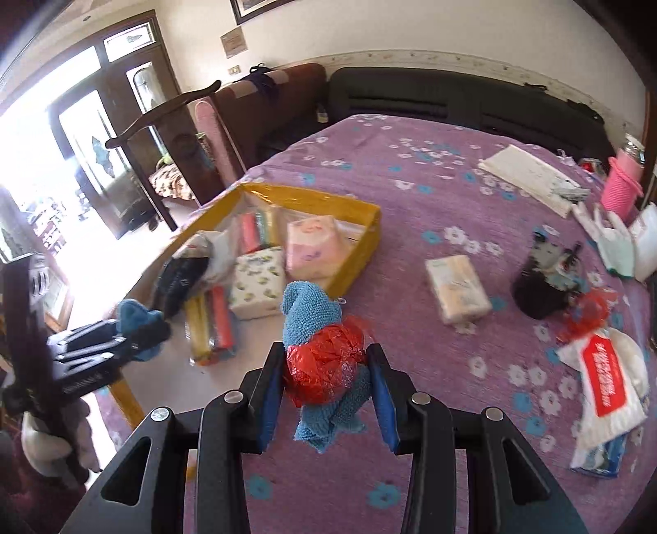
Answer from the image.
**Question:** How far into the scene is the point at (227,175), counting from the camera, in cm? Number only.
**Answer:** 130.8

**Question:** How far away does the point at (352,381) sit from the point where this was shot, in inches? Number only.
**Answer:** 4.1

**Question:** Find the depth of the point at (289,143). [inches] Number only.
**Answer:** 49.4

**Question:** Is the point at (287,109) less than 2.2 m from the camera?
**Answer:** Yes

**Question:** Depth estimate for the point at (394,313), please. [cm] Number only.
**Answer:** 22.6

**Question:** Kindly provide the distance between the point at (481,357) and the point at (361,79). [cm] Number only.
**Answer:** 168.8

